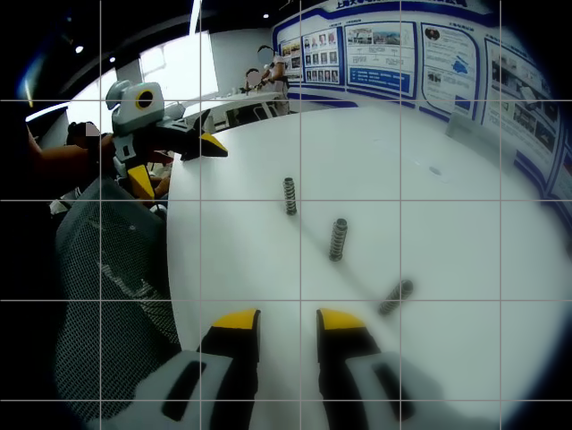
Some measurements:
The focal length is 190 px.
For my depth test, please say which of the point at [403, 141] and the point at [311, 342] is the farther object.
The point at [403, 141].
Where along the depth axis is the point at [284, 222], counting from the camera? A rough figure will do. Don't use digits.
Two hundred seventy-nine millimetres.
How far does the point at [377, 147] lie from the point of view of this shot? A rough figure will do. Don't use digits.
Four hundred seventy millimetres.
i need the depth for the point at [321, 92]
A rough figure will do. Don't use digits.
Two thousand eight hundred sixteen millimetres.
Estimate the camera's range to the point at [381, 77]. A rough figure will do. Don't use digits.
One thousand six hundred seventy-eight millimetres.
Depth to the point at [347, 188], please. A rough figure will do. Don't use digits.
Three hundred thirty-one millimetres.
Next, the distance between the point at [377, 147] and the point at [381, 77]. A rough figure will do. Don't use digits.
Two thousand two hundred fourteen millimetres.
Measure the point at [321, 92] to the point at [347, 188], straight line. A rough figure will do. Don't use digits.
Three thousand three hundred eighty-one millimetres.
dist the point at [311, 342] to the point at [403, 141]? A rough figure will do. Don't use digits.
Six hundred thirty-nine millimetres.
